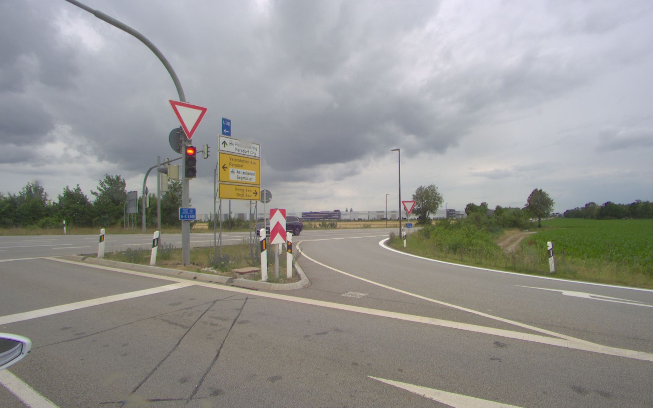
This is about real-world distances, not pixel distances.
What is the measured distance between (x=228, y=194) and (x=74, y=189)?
1507 inches

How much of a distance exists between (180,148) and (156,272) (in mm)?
3630

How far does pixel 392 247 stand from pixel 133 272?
1537cm

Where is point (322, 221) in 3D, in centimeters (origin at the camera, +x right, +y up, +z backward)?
(-88, -203, -6128)

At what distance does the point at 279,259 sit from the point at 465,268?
6479 mm

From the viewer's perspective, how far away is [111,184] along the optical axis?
136 feet

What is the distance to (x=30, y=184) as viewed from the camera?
125ft

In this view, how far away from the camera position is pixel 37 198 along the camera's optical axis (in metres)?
37.2

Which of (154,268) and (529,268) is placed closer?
(154,268)

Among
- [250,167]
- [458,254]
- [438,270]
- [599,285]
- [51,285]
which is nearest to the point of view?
[51,285]

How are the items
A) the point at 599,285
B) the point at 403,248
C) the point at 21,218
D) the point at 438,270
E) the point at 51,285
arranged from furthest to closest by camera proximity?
the point at 21,218 → the point at 403,248 → the point at 438,270 → the point at 599,285 → the point at 51,285

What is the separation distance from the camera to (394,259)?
13802 mm

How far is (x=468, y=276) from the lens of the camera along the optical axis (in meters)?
9.20

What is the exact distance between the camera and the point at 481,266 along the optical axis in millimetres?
12522

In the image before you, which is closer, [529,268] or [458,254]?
[529,268]

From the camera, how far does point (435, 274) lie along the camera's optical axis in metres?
9.48

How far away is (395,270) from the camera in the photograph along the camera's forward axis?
10.1 m

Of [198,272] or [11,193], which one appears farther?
[11,193]

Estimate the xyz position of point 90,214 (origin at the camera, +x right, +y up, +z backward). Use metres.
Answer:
(-27.62, -0.50, -39.02)

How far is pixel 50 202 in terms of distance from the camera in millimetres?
38931

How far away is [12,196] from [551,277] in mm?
50728

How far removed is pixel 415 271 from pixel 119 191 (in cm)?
4079

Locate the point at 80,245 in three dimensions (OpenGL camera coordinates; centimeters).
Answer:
(-1202, -165, -1627)
